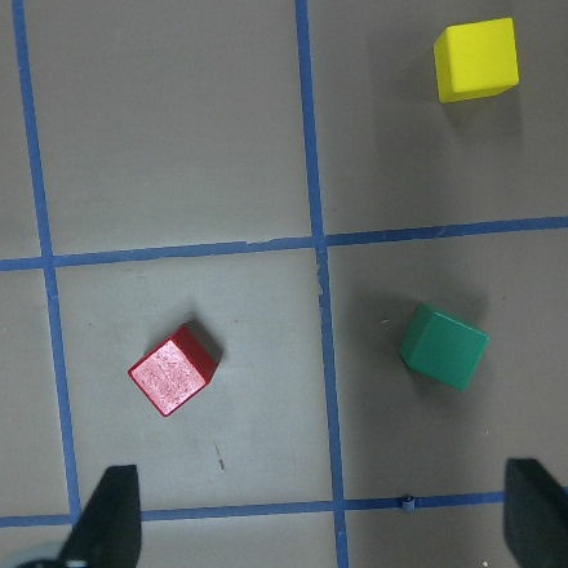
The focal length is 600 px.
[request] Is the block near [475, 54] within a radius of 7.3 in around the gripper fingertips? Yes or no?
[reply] No
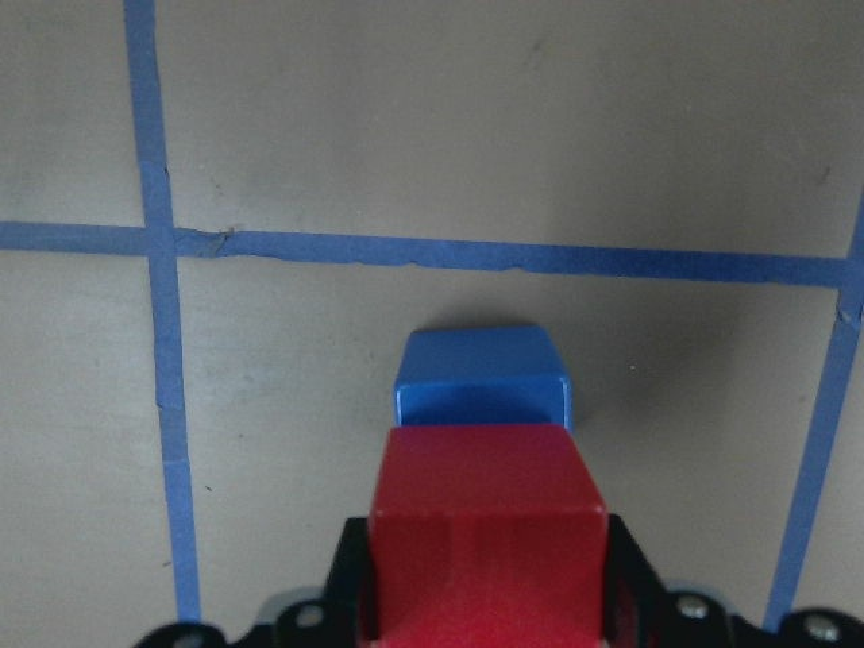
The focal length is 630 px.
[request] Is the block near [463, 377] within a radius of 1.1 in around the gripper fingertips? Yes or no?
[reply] No
